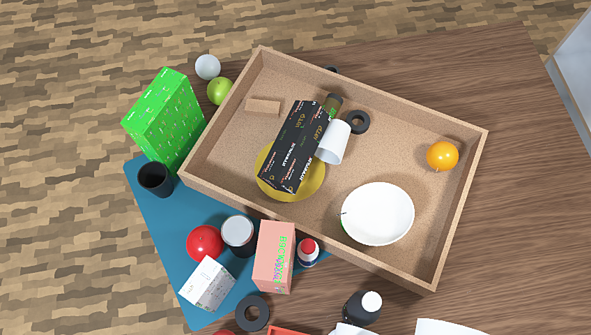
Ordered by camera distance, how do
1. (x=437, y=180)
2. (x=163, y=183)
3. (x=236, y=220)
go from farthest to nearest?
(x=437, y=180) → (x=163, y=183) → (x=236, y=220)

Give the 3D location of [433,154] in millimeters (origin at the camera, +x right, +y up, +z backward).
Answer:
(317, 30, -956)

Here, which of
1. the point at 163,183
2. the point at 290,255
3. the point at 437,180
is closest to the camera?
the point at 290,255

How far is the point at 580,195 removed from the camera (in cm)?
97.5

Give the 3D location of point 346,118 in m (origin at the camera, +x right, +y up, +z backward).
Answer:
(0.127, 0.121, -1.044)

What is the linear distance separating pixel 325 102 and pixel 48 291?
1.420 meters

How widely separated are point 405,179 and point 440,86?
296 millimetres

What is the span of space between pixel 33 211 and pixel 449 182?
174.2 cm

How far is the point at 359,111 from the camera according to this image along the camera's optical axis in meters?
1.053

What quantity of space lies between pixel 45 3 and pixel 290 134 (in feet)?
7.079

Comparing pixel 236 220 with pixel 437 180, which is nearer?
pixel 236 220

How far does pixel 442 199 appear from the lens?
974 millimetres

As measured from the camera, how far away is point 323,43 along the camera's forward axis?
2178 mm

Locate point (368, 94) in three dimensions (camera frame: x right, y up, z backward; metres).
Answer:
(0.181, 0.181, -1.033)

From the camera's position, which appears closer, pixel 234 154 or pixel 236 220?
pixel 236 220

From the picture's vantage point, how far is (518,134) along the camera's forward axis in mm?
1043

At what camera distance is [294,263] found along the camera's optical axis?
922mm

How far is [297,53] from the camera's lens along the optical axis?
3.801 feet

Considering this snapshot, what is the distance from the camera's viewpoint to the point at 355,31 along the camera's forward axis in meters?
2.207

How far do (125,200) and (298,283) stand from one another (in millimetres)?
1209

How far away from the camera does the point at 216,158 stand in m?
1.027

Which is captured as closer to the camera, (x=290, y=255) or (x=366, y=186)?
(x=290, y=255)

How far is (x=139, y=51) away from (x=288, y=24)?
0.797 meters
